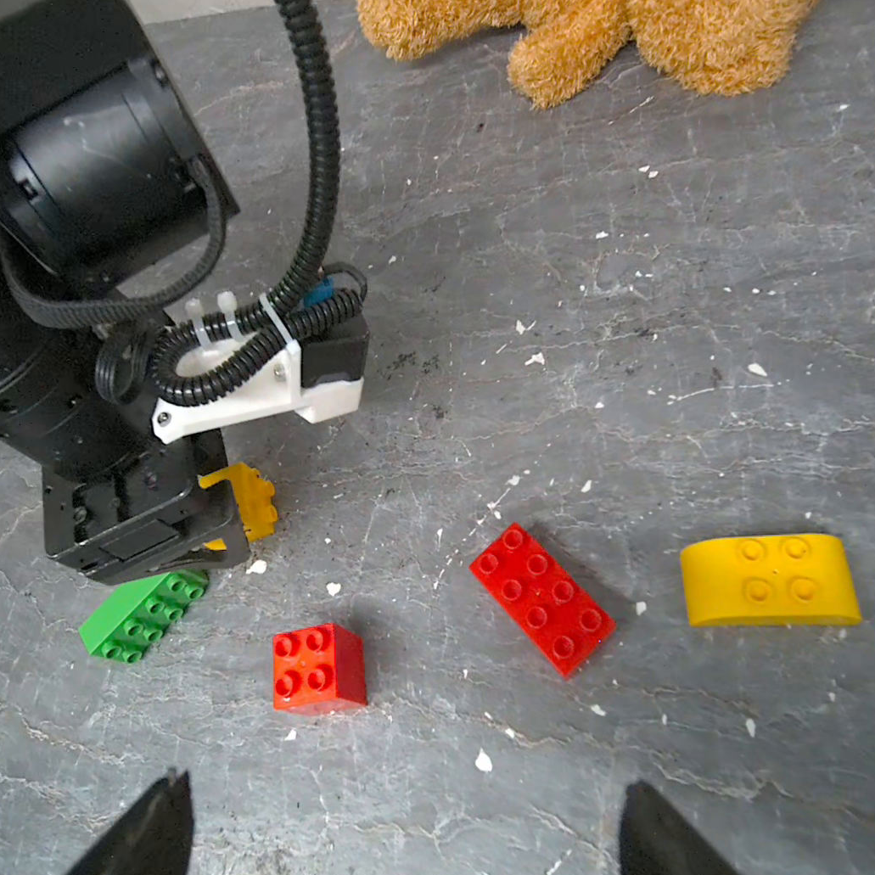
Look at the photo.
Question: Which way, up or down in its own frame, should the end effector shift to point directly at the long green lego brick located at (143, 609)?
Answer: Down.

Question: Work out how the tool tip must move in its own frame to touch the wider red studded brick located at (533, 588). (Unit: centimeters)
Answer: Right: 5.5 cm, down: 7.1 cm and forward: 15.4 cm.

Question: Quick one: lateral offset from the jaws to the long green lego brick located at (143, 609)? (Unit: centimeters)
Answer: Left: 15.0 cm.

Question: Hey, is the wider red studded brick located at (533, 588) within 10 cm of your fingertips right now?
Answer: No.

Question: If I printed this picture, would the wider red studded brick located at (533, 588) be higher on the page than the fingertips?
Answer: Yes.

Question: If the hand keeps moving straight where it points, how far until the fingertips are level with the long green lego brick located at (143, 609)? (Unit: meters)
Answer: 0.189 m.

